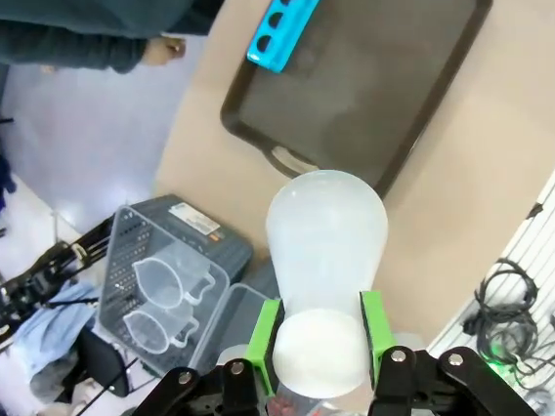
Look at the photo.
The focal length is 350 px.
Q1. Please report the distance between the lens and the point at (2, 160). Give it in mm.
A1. 2164

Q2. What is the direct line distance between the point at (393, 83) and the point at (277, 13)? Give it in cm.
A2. 19.3

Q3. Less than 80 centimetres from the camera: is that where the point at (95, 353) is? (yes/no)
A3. No.

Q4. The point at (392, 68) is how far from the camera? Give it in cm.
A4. 47.0

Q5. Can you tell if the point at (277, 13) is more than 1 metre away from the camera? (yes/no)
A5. No.

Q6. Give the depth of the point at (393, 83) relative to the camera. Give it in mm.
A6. 476

